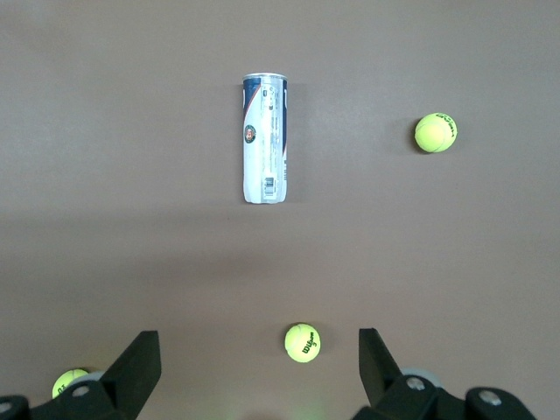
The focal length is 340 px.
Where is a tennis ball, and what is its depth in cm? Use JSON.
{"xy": [436, 129], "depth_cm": 55.9}
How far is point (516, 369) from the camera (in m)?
0.690
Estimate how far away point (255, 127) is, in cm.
55.9
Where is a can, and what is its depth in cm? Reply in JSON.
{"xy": [265, 89], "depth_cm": 54.8}
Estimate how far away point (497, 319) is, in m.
0.672
